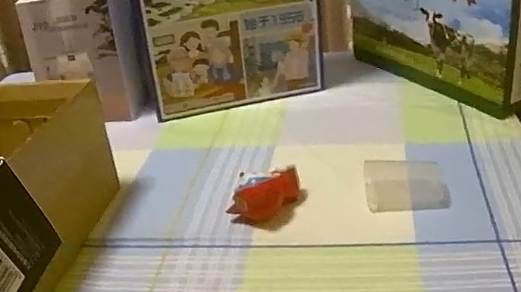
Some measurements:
the depth at the small red figurine?

508 mm

how far is it the cardboard box at 453,7 to the small red figurine at 258,195

355 mm

How much is the width of the small red figurine?

44 mm

